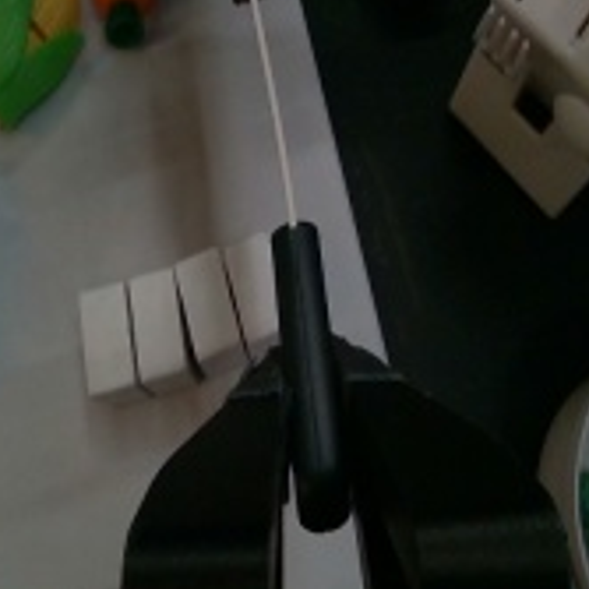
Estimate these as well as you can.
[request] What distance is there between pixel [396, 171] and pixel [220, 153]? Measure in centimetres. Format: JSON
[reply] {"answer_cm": 9.6}
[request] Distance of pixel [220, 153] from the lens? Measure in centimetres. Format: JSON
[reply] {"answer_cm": 30.4}
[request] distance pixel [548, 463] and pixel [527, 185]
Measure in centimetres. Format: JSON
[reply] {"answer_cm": 11.0}
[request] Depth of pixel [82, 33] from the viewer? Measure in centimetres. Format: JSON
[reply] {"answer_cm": 31.7}
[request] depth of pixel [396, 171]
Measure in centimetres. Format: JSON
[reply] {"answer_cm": 30.1}
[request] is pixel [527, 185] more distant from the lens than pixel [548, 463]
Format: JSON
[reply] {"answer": true}
